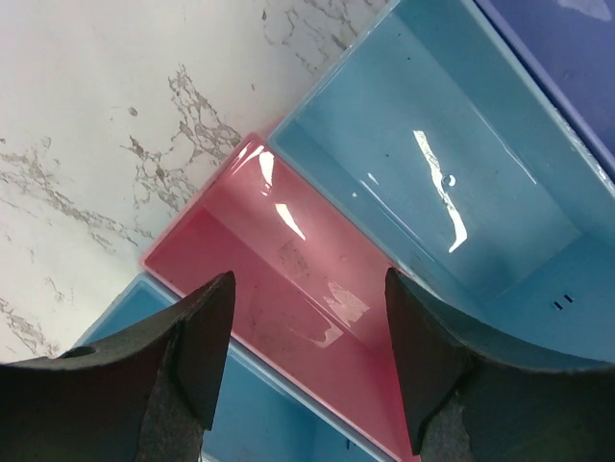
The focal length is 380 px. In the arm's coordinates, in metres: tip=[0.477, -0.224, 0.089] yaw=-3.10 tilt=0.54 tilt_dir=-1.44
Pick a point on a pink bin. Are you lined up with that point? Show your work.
Pink bin: at (310, 310)
Going straight down, the gripper lands at: (316, 224)
Error right in the picture ≈ -0.003 m
Error up in the picture ≈ -0.053 m
Picture right, in the arm's axes = (cos(yaw), sin(yaw)) = (cos(-3.10), sin(-3.10)) = (-0.999, -0.042)
Picture up, in the arm's axes = (-sin(yaw), cos(yaw)) = (0.042, -0.999)
Move = error right × picture right + error up × picture up = -0.003 × (-0.999, -0.042) + (-0.053) × (0.042, -0.999) = (0.001, 0.053) m
Goal = tip + move = (0.477, -0.224) + (0.001, 0.053) = (0.478, -0.171) m
Distance to move = √(0.001² + 0.053²) = 0.053 m
Lined up (within 0.02 m)? 0.053 ≥ 0.02, so no
